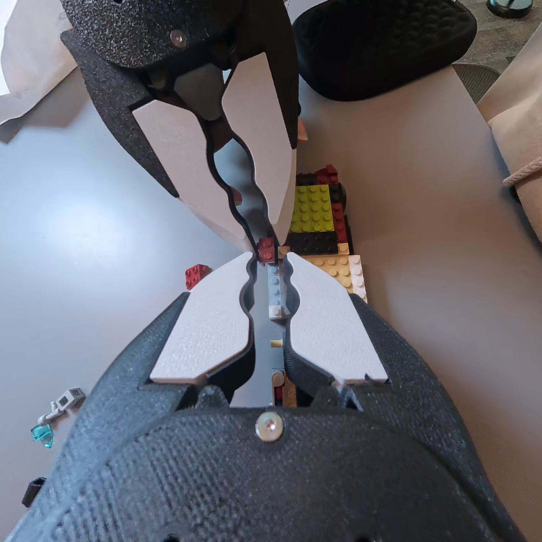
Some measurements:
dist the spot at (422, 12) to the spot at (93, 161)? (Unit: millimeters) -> roughly 358 mm
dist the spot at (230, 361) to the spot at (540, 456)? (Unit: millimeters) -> roughly 203 mm
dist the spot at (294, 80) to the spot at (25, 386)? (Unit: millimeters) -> roughly 253 mm
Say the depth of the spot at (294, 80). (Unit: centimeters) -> roughly 10.6 cm
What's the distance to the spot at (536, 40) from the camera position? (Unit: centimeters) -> roughly 20.1 cm
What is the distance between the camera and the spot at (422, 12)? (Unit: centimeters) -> roughly 23.0 cm
